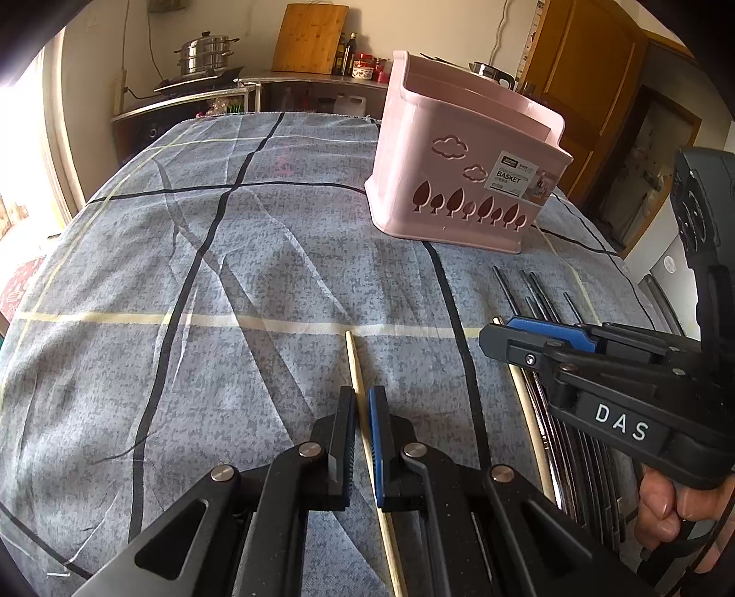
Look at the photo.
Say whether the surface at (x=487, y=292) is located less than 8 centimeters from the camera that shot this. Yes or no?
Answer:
no
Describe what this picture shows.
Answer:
A gripper's jaws are around a thin wooden stick over a cloth-covered table, with a pink basket, more sticks and a second gripper nearby in a kitchen.
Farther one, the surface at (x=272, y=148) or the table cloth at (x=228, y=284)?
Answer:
surface at (x=272, y=148)
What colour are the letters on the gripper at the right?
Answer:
White
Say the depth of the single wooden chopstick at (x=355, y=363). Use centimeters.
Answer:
13.7
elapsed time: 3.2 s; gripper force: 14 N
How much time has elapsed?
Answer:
3.2 s
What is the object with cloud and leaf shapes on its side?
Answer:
A plastic basket
